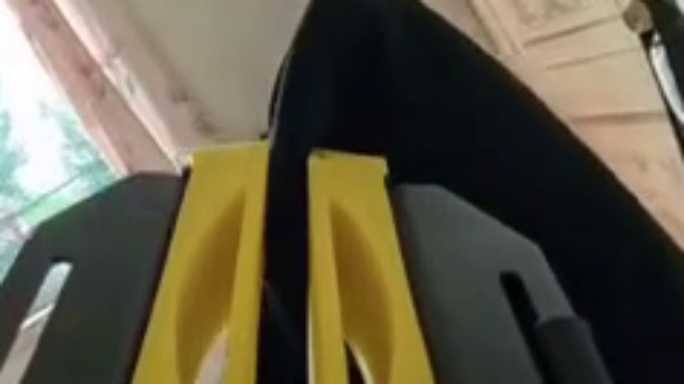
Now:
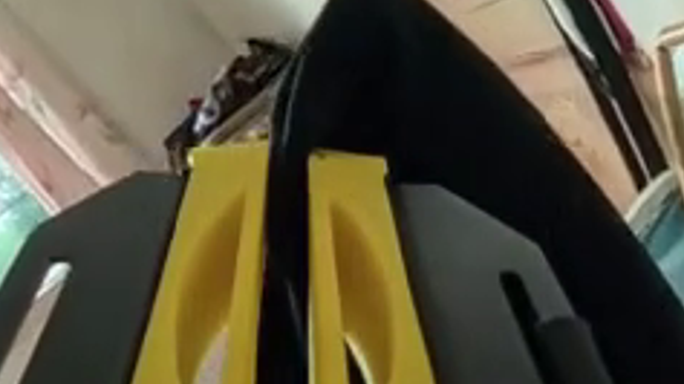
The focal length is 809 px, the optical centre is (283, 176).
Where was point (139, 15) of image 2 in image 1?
[242, 11]
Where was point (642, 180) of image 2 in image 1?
out of view
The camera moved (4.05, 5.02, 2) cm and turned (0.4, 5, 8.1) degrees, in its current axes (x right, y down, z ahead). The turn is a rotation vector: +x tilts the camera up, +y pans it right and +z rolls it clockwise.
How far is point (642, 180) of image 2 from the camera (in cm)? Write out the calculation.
In image 1: out of view, so can't triangulate
Depth by eye ≈ 159.1 cm
